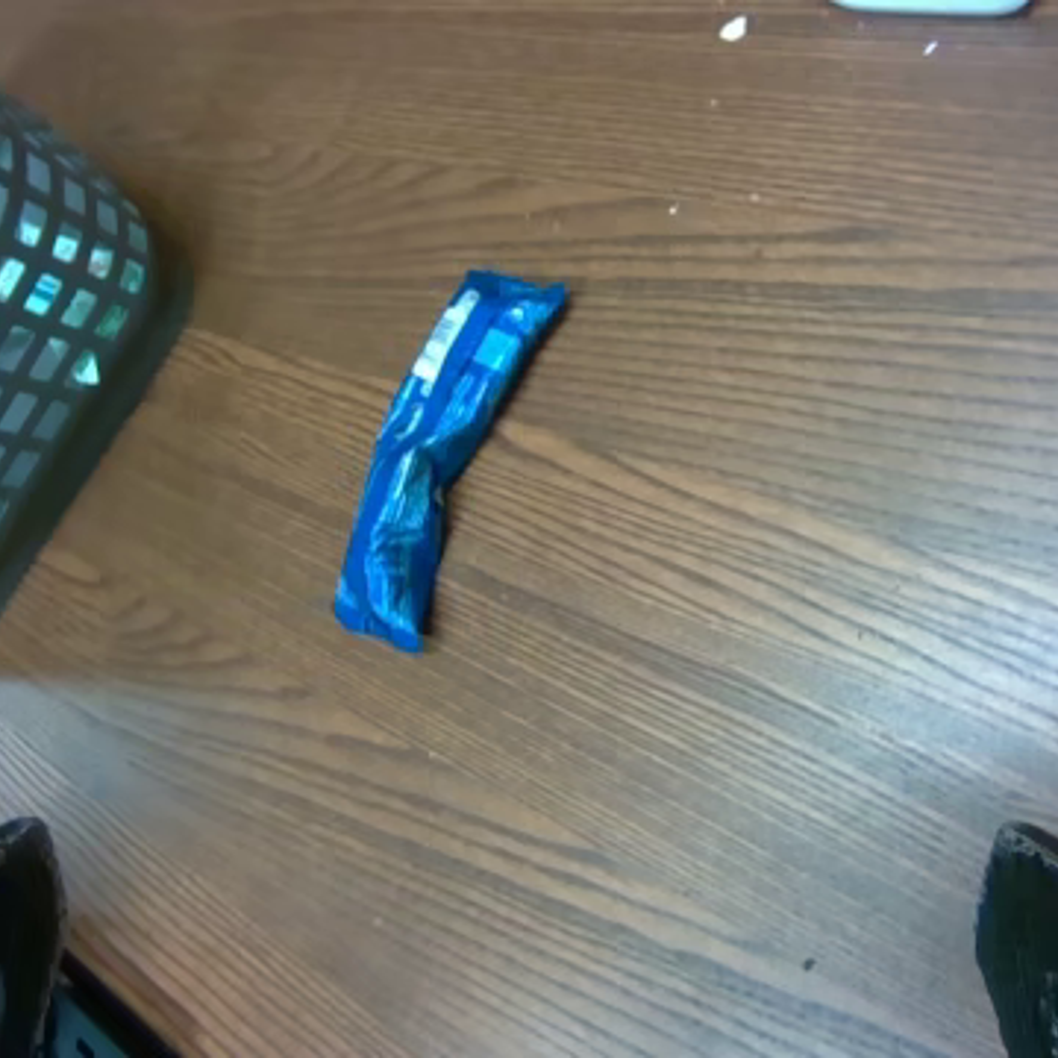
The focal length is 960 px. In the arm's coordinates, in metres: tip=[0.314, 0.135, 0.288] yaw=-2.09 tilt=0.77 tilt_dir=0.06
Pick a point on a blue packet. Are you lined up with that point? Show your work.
Blue packet: pixel (501, 312)
Where the gripper would land if it went straight down: (891, 759)
Offset right in the image ≈ -0.158 m
Offset up in the image ≈ 0.199 m
Image right, in the arm's axes = (cos(yaw), sin(yaw)) = (cos(-2.09), sin(-2.09)) = (-0.496, -0.868)
Image up, in the arm's axes = (-sin(yaw), cos(yaw)) = (0.868, -0.496)
Move = offset right × image right + offset up × image up = -0.158 × (-0.496, -0.868) + 0.199 × (0.868, -0.496) = (0.251, 0.038) m
Goal = tip + move = (0.314, 0.135) + (0.251, 0.038) = (0.565, 0.173) m
Distance to move = √(0.251² + 0.038²) = 0.254 m
Lined up (within 0.02 m)? 0.254 ≥ 0.02, so no
